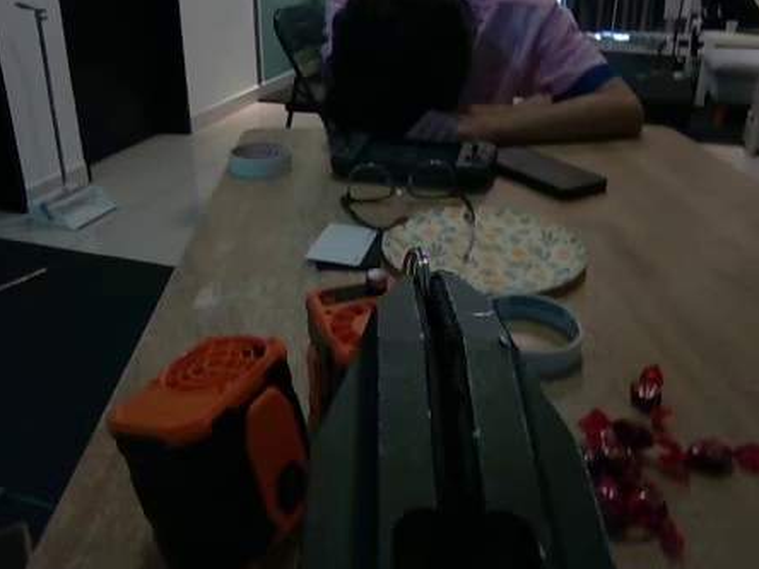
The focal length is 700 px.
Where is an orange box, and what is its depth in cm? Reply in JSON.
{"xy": [217, 453], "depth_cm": 31.0}
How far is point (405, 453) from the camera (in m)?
0.070
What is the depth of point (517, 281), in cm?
59.3
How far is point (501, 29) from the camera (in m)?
1.089
